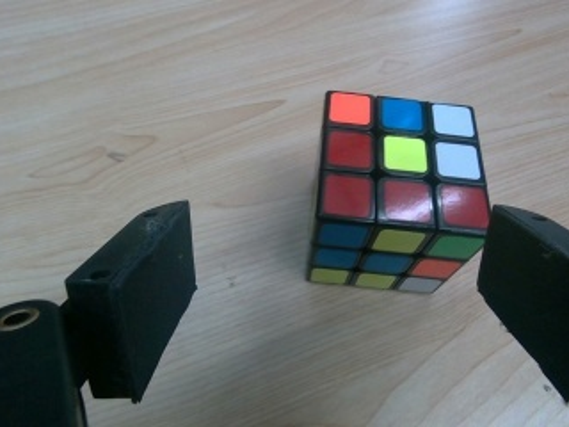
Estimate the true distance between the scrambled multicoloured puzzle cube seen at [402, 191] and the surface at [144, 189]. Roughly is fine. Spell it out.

twelve centimetres

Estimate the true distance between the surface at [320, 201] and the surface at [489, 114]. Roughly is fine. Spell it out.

fifteen centimetres

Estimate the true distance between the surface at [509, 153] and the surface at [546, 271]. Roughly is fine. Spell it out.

fifteen centimetres

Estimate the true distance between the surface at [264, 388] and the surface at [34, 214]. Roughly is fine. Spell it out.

thirteen centimetres

